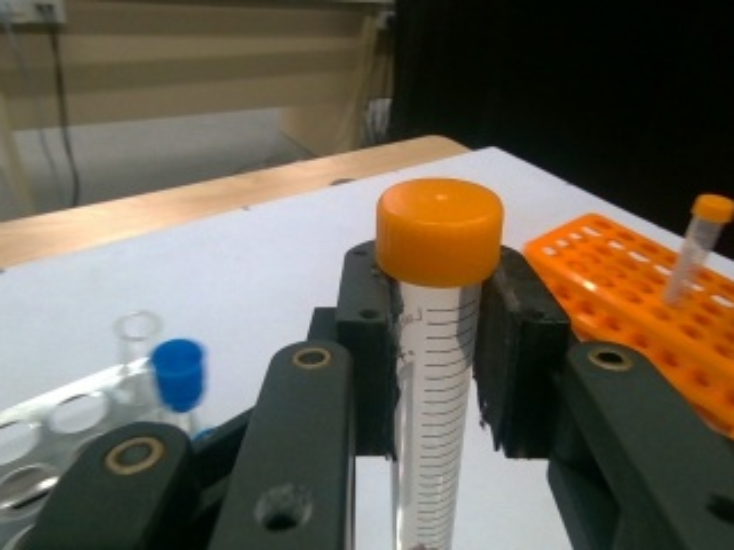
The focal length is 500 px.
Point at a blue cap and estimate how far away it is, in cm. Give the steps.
Position in the image: (177, 354)
Edges: (177, 340), (177, 411)
Span in pixels = 411 − 340 = 71 px
Real span ≈ 2.3 cm
Distance = focal length × real span / span in pixels = 500 × 2.3 / 71 = 16.2 cm
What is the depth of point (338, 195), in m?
0.53
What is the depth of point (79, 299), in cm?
34.6
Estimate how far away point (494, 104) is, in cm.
145.2
